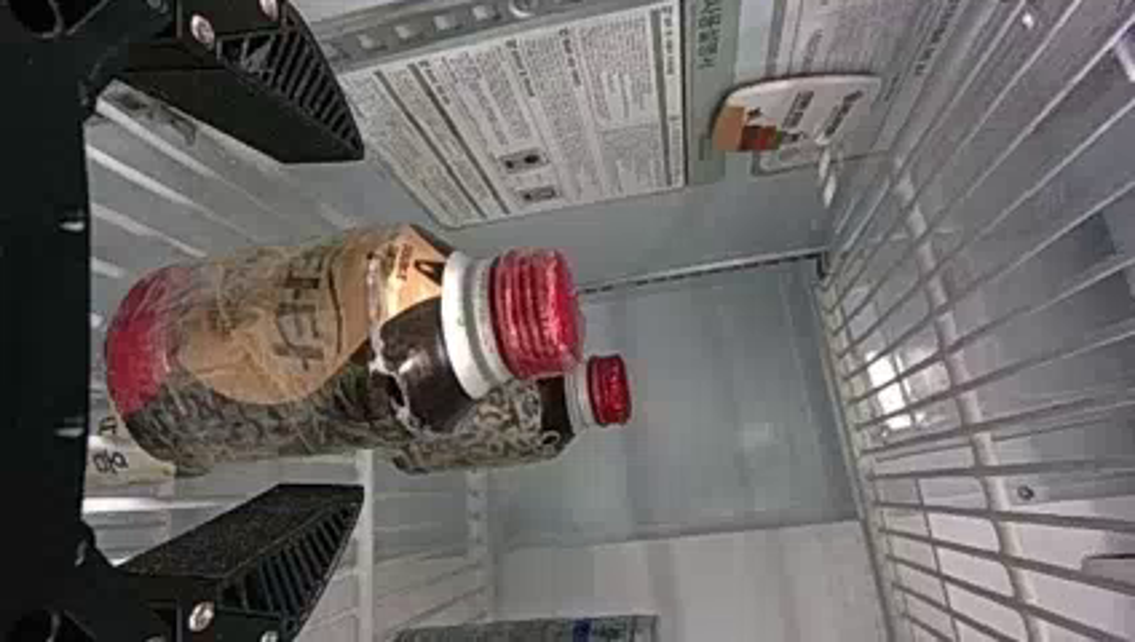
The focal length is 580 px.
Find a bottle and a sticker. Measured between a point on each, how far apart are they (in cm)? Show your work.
Bottle: at (319, 349), depth ~ 14.7 cm
Sticker: at (523, 124), depth ~ 25.8 cm
Offset in the image plane ~ 10.3 cm
Depth offset = 25.8 - 14.7 = 11.1 cm
Total distance = sqrt(offset in the image plane**2 + depth offset**2) = sqrt(10.3**2 + 11.1**2) = 15.1 cm
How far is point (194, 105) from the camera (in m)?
0.128
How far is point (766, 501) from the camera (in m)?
0.419
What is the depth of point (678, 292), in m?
0.470
